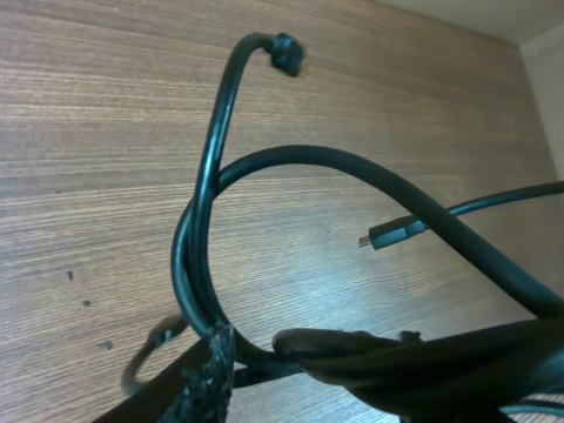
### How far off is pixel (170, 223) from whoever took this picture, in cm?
31.3

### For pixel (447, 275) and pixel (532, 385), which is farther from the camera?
pixel (447, 275)

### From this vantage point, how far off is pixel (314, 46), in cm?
43.3

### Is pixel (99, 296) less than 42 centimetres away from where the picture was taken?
yes

